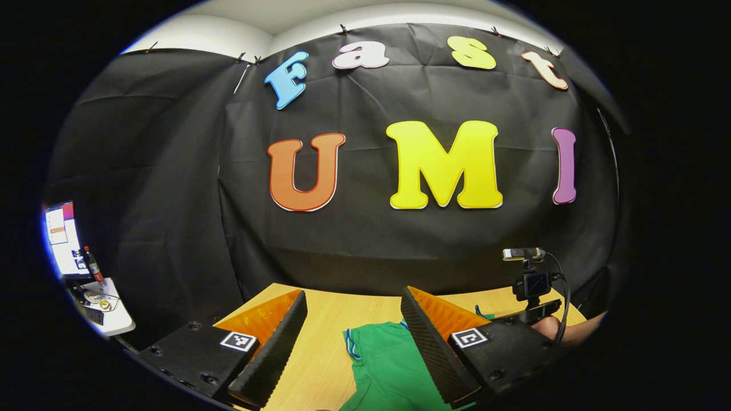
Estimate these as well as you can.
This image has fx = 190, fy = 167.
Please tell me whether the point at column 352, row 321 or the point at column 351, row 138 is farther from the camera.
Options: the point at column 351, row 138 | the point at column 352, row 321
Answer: the point at column 351, row 138
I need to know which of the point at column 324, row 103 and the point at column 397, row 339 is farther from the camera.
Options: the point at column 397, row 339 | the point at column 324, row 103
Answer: the point at column 324, row 103
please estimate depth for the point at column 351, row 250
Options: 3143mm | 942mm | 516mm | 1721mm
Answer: 516mm
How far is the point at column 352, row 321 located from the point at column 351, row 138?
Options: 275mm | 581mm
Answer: 581mm
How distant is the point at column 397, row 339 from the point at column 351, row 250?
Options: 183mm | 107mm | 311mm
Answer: 311mm
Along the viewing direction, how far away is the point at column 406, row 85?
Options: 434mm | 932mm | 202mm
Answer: 434mm
